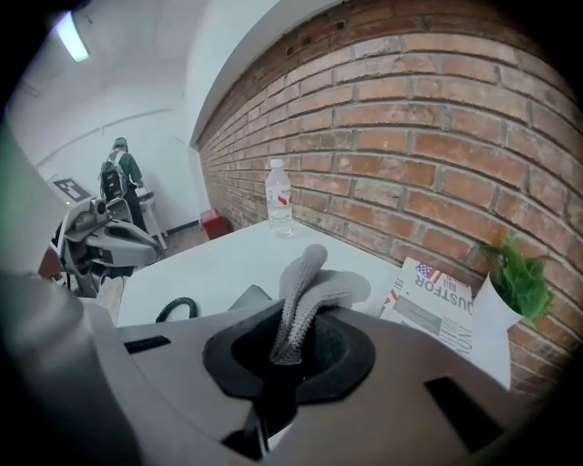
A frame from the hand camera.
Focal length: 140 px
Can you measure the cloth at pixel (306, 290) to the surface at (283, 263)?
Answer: 23.9 cm or so.
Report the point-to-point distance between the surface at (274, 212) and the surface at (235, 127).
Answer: That's roughly 69.9 cm.
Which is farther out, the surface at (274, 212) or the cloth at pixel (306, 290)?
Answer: The surface at (274, 212), it's more distant.
